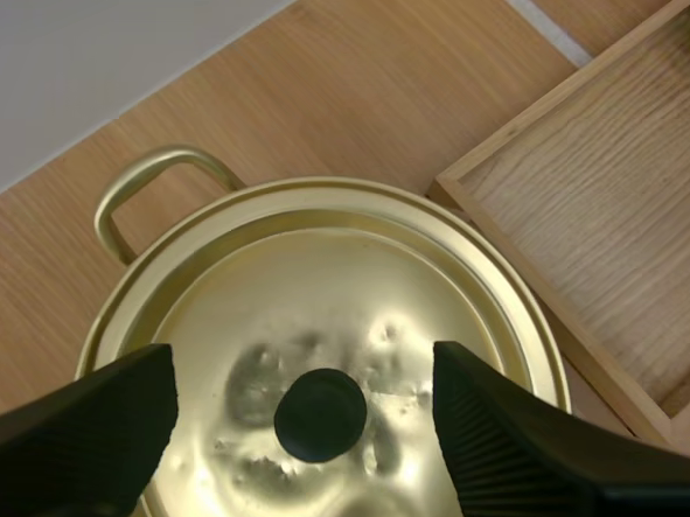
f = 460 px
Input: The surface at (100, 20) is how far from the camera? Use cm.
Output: Looks like 26.5 cm.
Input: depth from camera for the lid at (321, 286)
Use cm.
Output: Approximately 16.4 cm.
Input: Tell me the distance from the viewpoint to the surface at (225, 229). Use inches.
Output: That's 6.3 in.
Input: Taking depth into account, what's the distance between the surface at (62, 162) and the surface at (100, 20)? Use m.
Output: 0.090 m or so.
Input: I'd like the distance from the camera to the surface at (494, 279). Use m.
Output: Its depth is about 0.162 m.
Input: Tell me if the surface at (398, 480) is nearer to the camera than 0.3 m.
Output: yes
